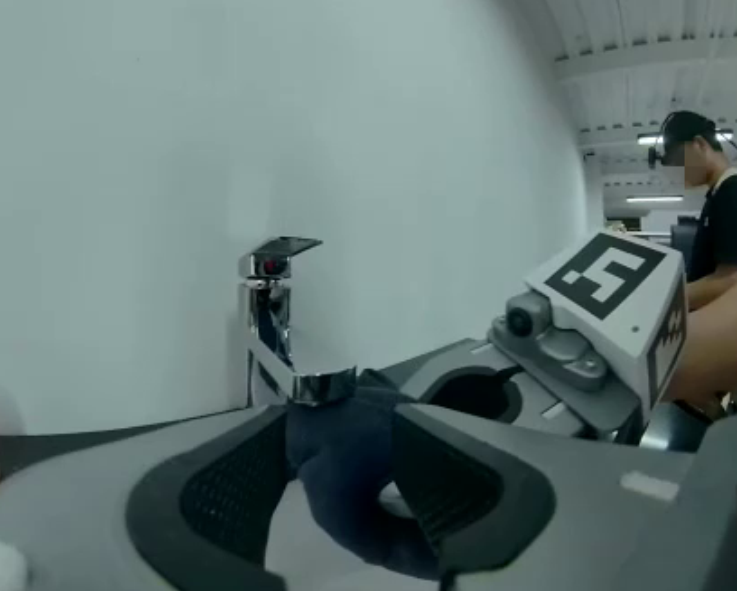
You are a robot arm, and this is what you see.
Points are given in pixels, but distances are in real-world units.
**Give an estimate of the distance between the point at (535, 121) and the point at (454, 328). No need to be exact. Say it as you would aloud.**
fifty inches

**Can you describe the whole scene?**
A gripper's dark jaws are in the foreground, on either side of a dark blue cloth below a shiny faucet in front of a plain pale wall. To the right is another device with a small camera and a white block printed with black-and-white markers. Behind it, a person in a black cap and dark shirt is in a room with a white ceiling and strip lights.

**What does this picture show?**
A gripper with dark jaws is at a dark blue cloth by a chrome faucet, with a second device covered in black-and-white markers to the right and a person in the background.

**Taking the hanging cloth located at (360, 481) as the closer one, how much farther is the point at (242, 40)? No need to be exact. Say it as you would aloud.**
five inches

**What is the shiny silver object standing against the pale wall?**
It is a chrome faucet with a lever handle on top.

